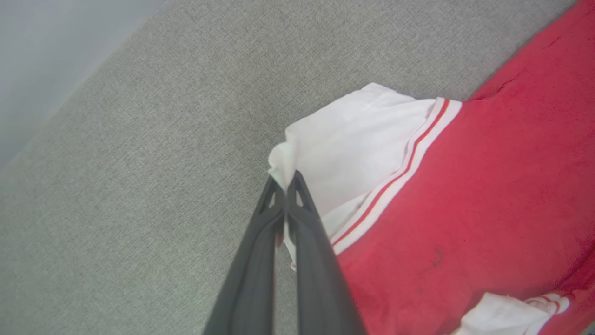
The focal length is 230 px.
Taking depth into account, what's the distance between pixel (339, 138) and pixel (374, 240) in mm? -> roughly 84 mm
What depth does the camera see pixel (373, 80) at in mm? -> roughly 180 mm
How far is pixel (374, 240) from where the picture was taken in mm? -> roughly 176 mm
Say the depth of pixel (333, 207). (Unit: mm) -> roughly 178 mm
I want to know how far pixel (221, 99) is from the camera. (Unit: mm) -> roughly 186 mm
